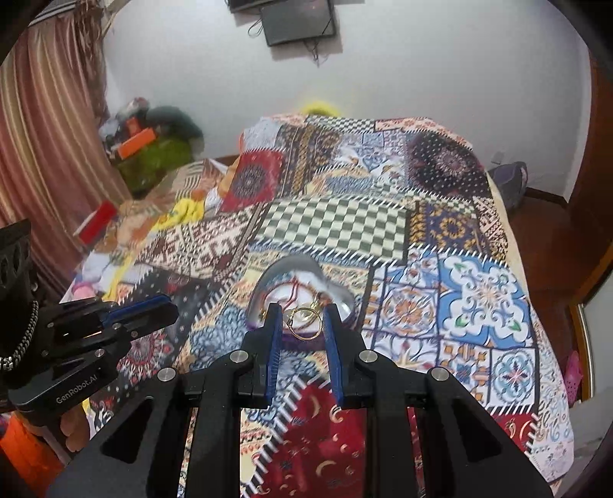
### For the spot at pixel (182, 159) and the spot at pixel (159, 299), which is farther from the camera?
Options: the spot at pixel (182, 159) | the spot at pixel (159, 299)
the spot at pixel (182, 159)

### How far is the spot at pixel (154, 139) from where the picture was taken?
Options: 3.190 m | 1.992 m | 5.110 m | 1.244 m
1.244 m

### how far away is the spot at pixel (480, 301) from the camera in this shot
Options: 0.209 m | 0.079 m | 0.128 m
0.209 m

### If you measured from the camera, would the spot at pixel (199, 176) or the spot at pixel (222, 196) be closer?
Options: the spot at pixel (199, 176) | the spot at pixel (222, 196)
the spot at pixel (222, 196)

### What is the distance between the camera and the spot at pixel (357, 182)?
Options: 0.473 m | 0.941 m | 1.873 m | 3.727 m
0.473 m

